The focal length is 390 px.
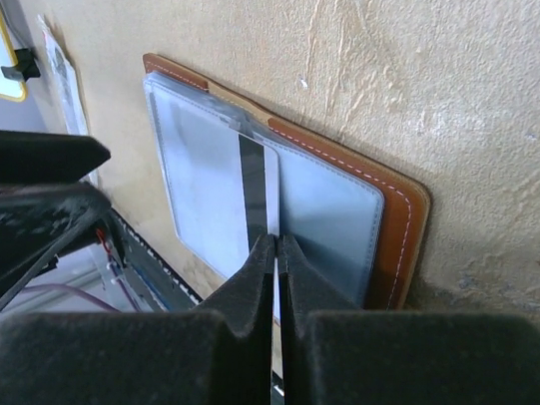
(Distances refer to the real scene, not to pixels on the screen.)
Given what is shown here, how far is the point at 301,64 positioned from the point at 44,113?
66.8cm

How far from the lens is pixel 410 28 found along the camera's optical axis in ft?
0.267

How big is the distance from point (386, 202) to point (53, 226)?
12.4 cm

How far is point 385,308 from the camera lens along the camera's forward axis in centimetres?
11.7

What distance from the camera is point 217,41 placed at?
0.471ft

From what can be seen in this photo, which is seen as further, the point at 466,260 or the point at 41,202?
the point at 41,202

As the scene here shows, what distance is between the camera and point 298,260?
11.1 centimetres

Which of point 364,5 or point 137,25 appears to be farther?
point 137,25

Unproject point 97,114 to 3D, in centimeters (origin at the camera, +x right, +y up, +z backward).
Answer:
(-15.0, 7.7, -34.1)

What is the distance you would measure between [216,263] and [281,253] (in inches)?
3.47

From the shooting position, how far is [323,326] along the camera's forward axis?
34 mm

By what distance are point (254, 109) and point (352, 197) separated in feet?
0.166

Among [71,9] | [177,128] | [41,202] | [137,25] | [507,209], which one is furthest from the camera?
[71,9]

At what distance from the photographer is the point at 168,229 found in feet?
1.001

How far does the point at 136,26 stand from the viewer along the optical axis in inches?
7.84

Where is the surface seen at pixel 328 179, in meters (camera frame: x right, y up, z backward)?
(0.017, 0.007, -0.113)

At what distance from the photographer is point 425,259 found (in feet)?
0.339

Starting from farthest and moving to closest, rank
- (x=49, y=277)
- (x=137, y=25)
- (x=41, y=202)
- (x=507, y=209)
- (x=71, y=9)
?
(x=49, y=277)
(x=71, y=9)
(x=137, y=25)
(x=41, y=202)
(x=507, y=209)

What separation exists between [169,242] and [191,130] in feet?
0.572

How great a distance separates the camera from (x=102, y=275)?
0.819 m

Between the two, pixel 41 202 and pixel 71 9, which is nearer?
pixel 41 202

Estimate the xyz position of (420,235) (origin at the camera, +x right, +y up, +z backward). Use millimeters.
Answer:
(38, -8, -97)

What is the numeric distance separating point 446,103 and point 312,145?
0.043 meters
